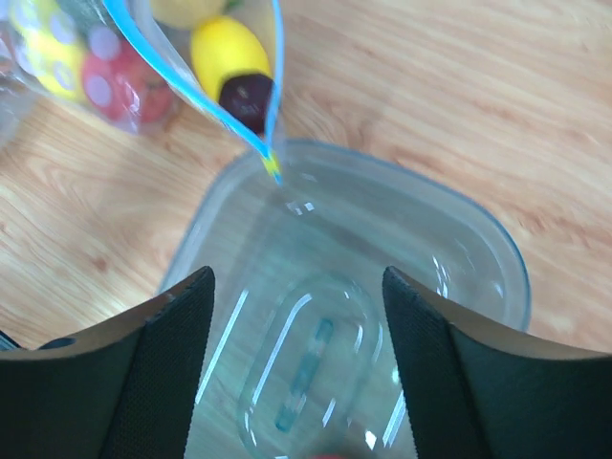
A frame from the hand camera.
Measured in 3D, the distance from the spot at pixel (243, 95) to the spot at pixel (49, 25) is 19.7 cm.
The direct distance between the spot at pixel (192, 190) and the spot at pixel (31, 119) works out to 22.1 cm.
The camera's distance to the spot at pixel (192, 190) comes out to 37.9 cm.
The camera depth at the spot at pixel (521, 271) is 24.8 cm.
The spot at pixel (31, 119) sits 42.0 cm from the camera.
A straight line from the spot at pixel (479, 214) to the spot at pixel (521, 271) would be 4.6 cm long.
Relative to the camera, the spot at pixel (479, 214) sits at a depth of 25.9 cm.
Out of the spot at pixel (448, 369) and the spot at pixel (243, 95), closest to the camera is the spot at pixel (448, 369).
